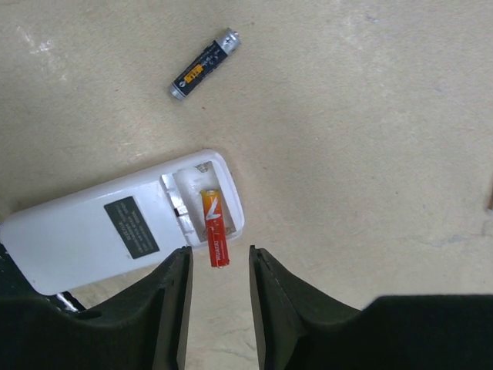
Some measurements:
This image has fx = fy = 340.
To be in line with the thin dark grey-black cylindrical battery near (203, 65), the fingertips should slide 0.3 in left.
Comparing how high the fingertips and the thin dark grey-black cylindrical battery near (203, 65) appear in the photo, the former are lower.
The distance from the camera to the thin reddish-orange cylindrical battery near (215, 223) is 7.2 in.
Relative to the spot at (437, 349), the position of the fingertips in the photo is higher.
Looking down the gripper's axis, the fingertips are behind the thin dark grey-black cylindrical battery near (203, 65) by 2.9 in.
